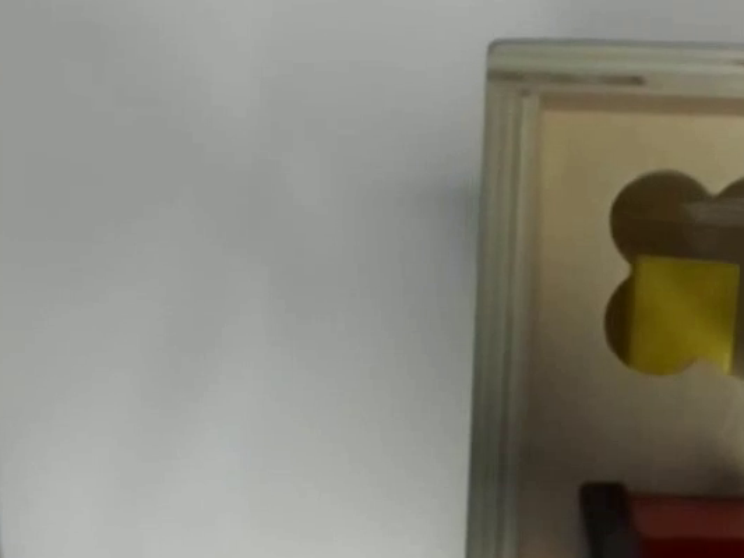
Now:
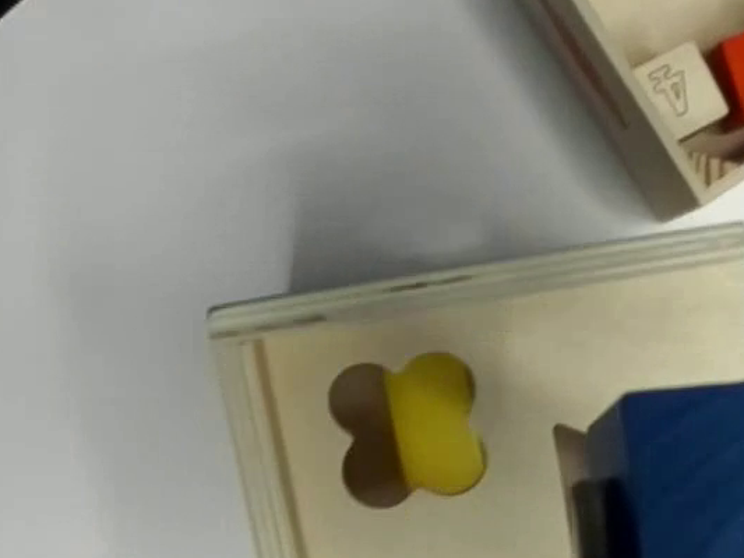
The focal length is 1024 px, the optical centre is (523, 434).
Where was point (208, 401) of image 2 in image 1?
[400, 272]
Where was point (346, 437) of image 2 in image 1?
[622, 267]
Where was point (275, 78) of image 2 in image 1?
out of view
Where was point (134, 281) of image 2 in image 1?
[351, 113]
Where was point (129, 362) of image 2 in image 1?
[321, 206]
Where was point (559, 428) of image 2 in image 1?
out of view
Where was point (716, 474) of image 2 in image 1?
moved
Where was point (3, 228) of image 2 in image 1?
[222, 21]
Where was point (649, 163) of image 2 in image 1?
out of view
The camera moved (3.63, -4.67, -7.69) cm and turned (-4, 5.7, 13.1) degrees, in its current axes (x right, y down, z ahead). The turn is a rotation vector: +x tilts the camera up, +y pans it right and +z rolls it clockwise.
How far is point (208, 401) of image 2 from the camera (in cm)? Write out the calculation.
Same point in image 1: (400, 272)
Lens distortion: small
With the camera's turn undone = (400, 272) rotated by (4, -5.7, -13.1) degrees = (250, 240)
Shift in y = 240 - 401 = -161 px
Pixels from centre = 240 - 434 = -194 px
Depth = (focal length * move down - pixels from centre * move ahead) / shift = (1024 * (-4.67) - (-194) * (-7.69)) / (-161) = (-4782.08 - 1491.86) / (-161) = -6273.94 / (-161) = 39.0 cm
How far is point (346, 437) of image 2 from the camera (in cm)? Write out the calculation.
Same point in image 1: (622, 267)
Lens distortion: small
With the camera's turn undone = (622, 267) rotated by (4, -5.7, -13.1) degrees = (472, 187)
Shift in y = 187 - 437 = -250 px
Pixels from centre = 187 - 434 = -247 px
Depth = (focal length * move down - pixels from centre * move ahead) / shift = (1024 * (-4.67) - (-247) * (-7.69)) / (-250) = (-4782.08 - 1899.43) / (-250) = -6681.51 / (-250) = 26.7 cm
